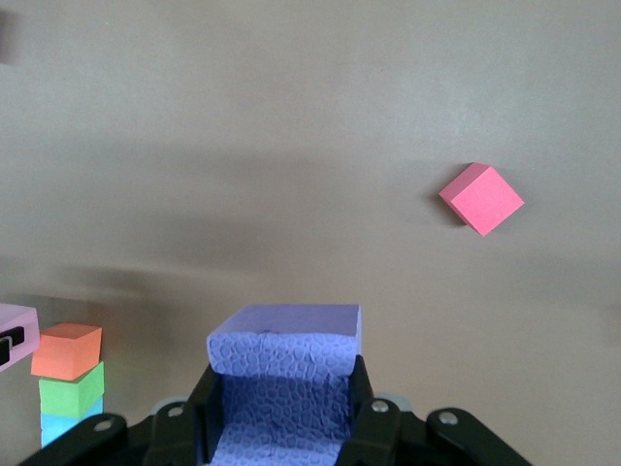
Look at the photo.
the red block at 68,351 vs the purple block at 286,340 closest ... the purple block
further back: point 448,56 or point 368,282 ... point 368,282
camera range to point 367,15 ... 44cm
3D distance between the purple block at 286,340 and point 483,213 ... 37cm
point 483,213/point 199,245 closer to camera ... point 483,213
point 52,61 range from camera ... 49cm
